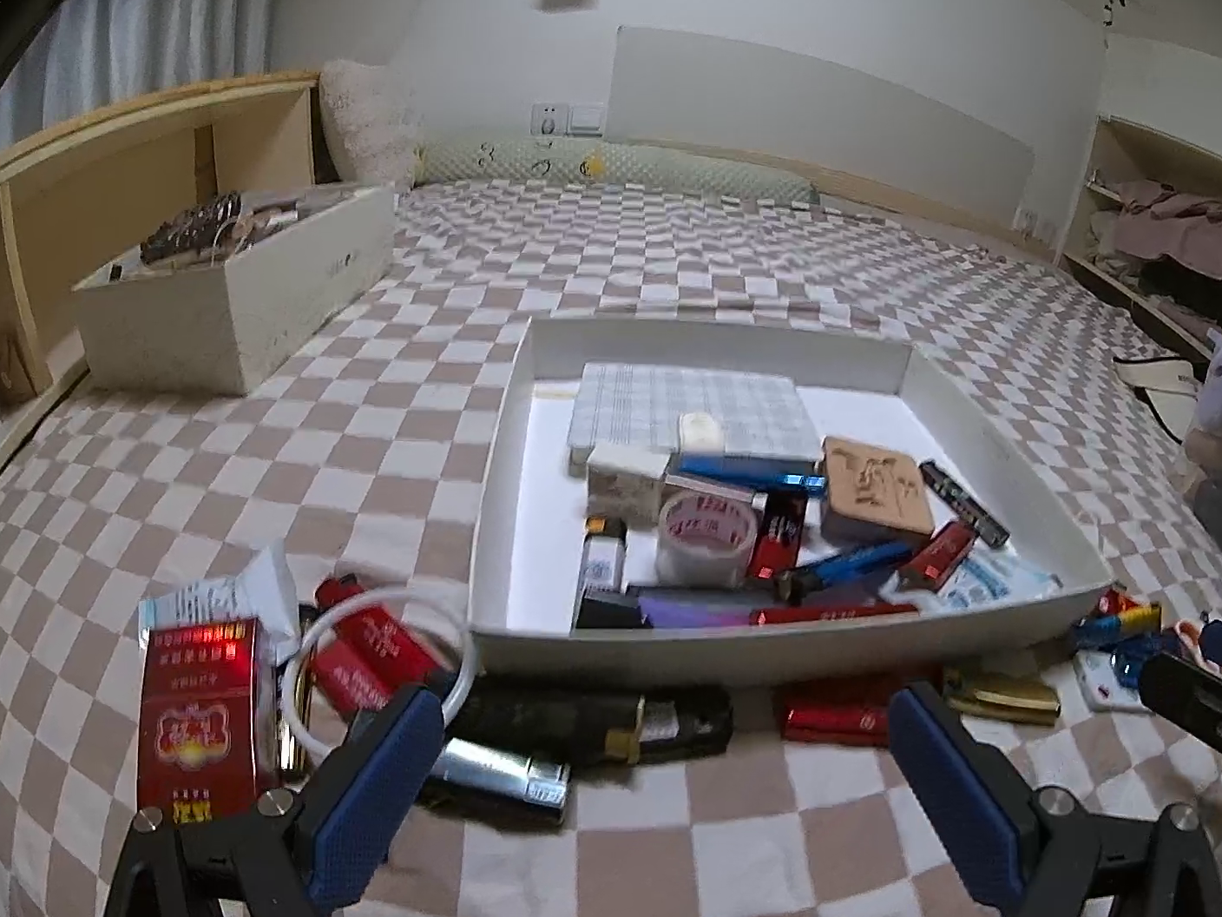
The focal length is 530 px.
Query: Is the horizontal gap from the small red carton at (220, 706) to the left edge bigger than half the image width?
Result: no
Query: To move the white storage box at (865, 388) toward the middle of the image, do I slide it left or right?
Result: left
